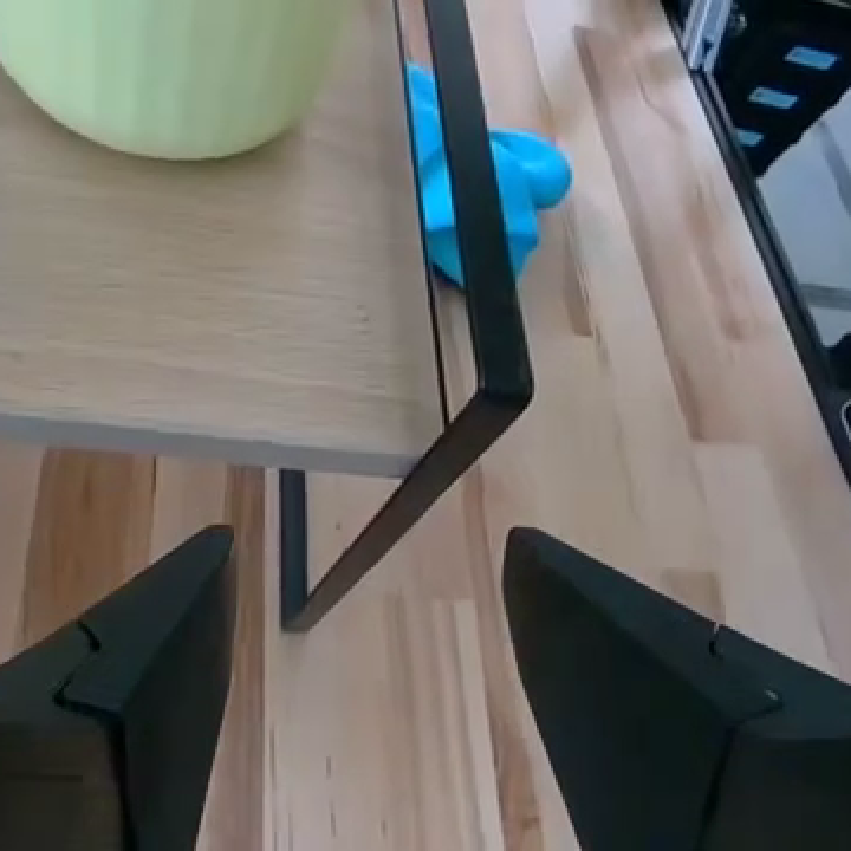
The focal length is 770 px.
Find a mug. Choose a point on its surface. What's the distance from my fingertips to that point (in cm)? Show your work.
Where the fingertips would meet: pixel (386, 567), depth: about 11.0 cm
Mug: pixel (164, 69), depth: about 15.5 cm
Ahead = object depth - fingertip depth = 15.5 - 11.0 = 4.5 cm
Right of the fingertips: about -4.1 cm
Down from the fingertips: about -9.3 cm
Distance = sqrt(ahead^2 + right^2 + down^2) = sqrt(4.5^2 + (-4.1)^2 + (-9.3)^2) = 11.1 cm
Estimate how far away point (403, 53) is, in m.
0.230
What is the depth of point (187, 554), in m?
0.095
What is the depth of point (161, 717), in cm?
6.9
